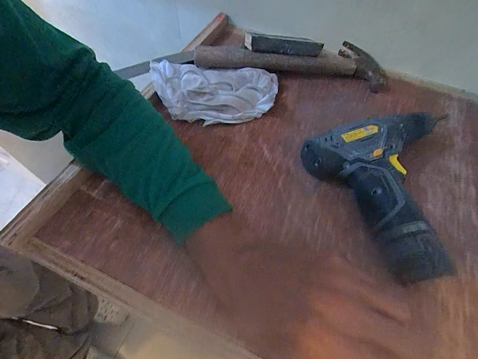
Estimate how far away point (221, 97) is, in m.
0.34
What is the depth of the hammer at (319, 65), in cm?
43.7
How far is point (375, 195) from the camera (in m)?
0.27
